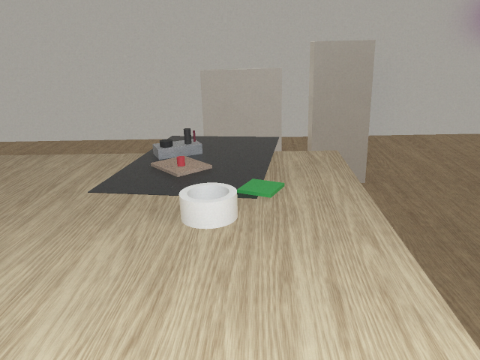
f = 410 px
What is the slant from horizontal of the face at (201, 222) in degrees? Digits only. 90
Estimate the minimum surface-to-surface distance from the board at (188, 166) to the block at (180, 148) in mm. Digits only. 21
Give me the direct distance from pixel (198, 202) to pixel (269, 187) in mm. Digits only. 220
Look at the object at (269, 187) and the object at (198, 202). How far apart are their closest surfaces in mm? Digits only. 76
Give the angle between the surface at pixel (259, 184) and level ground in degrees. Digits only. 0
